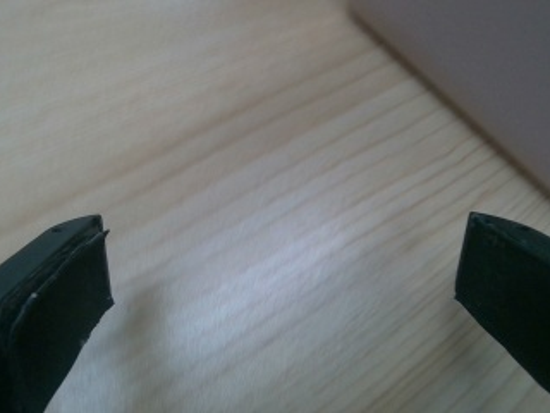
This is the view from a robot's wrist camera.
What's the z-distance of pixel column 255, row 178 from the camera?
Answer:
It's roughly 5.3 inches from the lens.
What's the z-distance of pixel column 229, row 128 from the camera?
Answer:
It's roughly 5.6 inches from the lens.
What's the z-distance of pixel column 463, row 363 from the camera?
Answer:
It's roughly 4.4 inches from the lens.
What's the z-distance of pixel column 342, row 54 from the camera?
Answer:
It's roughly 6.5 inches from the lens.
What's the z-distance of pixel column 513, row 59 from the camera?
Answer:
It's roughly 5.1 inches from the lens.
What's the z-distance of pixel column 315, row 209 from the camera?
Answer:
It's roughly 5.1 inches from the lens.
